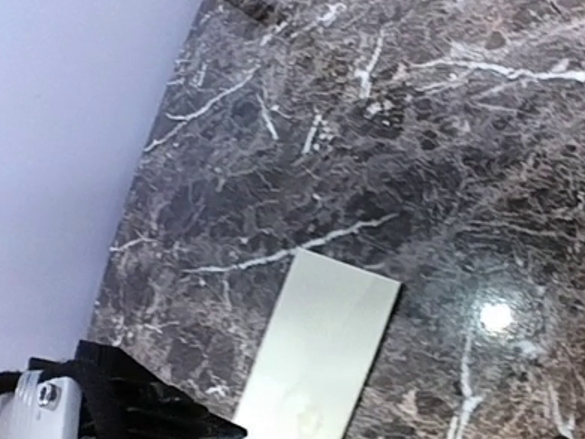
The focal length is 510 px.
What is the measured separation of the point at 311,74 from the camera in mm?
478

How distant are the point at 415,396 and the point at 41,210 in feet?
2.109

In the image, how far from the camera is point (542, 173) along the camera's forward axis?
263mm

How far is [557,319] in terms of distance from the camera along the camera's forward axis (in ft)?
0.754

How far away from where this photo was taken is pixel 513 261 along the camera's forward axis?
10.23 inches

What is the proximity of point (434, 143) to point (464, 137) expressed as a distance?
0.95 inches

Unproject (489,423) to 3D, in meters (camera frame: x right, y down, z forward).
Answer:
(0.101, 0.106, 0.238)

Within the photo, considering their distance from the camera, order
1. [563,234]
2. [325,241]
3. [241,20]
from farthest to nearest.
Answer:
[241,20] > [325,241] > [563,234]

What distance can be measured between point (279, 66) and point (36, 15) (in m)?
0.461

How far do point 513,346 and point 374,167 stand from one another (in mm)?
172

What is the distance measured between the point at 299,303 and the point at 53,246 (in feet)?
1.686

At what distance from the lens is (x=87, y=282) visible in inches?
30.08

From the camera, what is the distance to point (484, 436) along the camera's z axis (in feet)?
0.778

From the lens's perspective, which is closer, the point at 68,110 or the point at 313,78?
the point at 313,78

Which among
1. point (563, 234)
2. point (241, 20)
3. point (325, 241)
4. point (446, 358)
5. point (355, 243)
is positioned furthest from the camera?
point (241, 20)

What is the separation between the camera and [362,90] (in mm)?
411

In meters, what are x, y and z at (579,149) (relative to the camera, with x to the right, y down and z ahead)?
(0.156, -0.038, 0.248)

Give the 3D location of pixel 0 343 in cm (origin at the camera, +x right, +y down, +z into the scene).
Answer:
(-44.0, 18.6, 67.3)

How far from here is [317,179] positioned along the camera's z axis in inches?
16.44

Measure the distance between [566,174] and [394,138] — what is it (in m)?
0.140

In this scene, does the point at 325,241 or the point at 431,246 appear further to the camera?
the point at 325,241

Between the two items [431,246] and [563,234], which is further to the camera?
[431,246]

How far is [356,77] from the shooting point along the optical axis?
0.423 metres
